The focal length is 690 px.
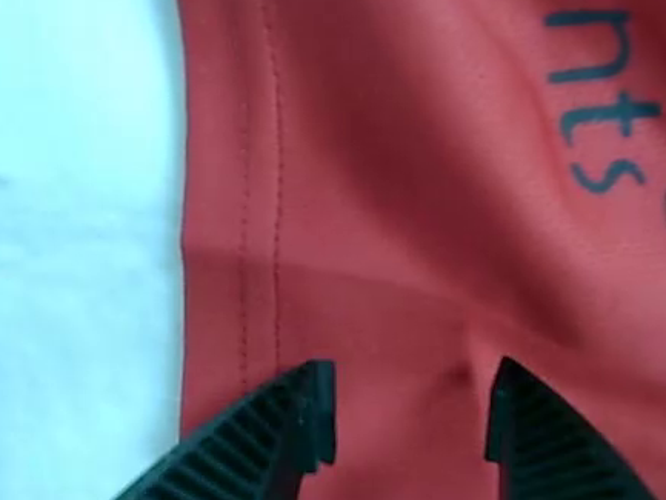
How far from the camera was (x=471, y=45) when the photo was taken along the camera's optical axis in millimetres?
123

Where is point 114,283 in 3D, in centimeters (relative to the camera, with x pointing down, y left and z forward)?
(0.7, 4.4, 14.2)

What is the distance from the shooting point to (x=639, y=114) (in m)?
0.132

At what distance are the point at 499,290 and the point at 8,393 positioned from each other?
104 mm

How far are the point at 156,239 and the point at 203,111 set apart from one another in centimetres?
2.7

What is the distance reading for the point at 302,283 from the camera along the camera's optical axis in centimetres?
13.5

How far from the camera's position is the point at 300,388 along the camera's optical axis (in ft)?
0.401

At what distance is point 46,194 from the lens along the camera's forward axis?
0.140m

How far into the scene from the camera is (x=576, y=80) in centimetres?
13.1

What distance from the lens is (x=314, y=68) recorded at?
12.8 cm

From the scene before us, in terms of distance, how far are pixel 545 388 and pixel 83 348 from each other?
0.092 meters

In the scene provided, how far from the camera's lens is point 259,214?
0.132 metres

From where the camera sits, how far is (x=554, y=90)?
130mm

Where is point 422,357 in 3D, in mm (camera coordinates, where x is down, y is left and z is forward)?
(22, -18, 138)

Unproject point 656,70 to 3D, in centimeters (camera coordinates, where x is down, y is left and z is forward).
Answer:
(-3.4, -6.0, 13.0)

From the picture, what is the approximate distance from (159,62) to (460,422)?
0.298 feet

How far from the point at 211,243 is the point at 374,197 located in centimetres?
3.2
